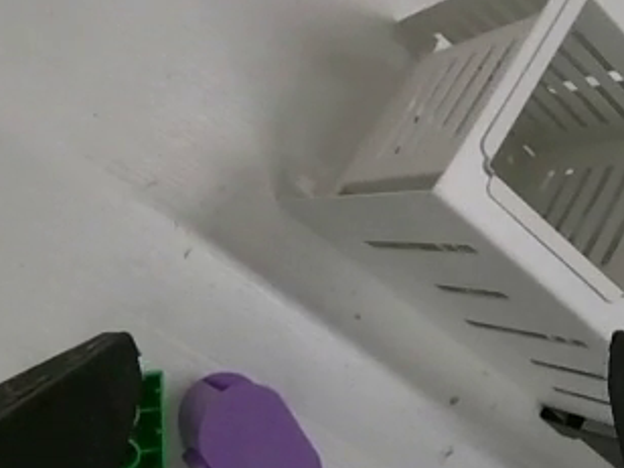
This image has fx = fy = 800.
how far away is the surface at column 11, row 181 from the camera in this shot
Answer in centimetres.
It's 31.0 cm away.
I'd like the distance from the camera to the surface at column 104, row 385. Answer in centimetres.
I'd estimate 14.0 cm.
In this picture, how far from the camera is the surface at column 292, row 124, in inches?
Around 14.0 in.
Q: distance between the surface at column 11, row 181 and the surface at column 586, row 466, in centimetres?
roughly 32.7 cm
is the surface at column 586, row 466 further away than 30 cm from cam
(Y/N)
Y
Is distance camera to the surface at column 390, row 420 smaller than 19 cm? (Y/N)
N
